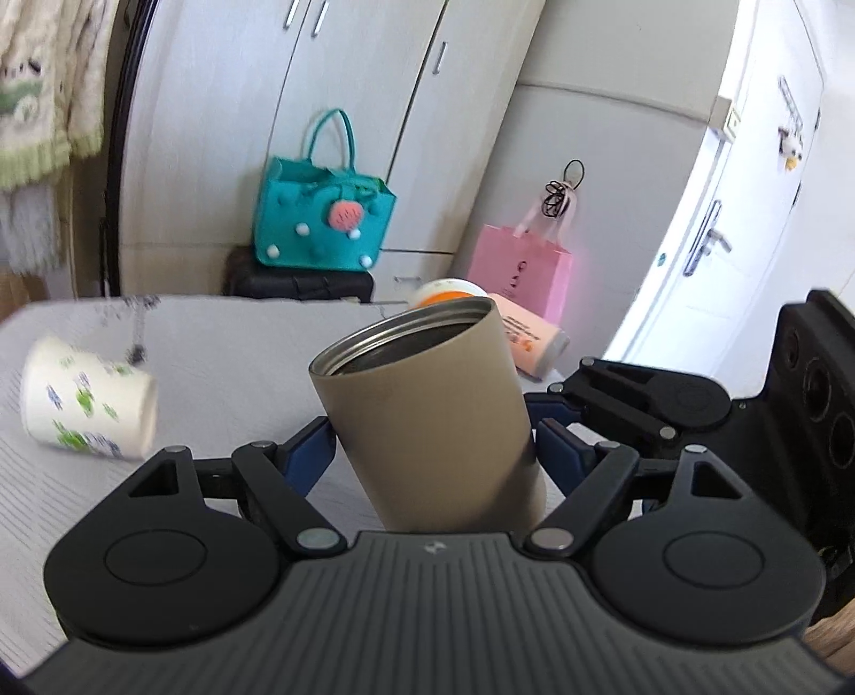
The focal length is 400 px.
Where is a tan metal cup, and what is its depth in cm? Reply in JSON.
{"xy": [420, 394], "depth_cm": 11.2}
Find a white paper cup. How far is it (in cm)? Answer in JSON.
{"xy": [111, 406], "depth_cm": 15.7}
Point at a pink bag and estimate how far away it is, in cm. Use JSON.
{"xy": [521, 264], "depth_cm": 102.7}
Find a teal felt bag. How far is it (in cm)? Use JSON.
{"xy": [319, 218], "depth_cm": 77.7}
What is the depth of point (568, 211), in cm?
95.6
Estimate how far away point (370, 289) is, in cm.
94.1
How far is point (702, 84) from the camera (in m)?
0.612
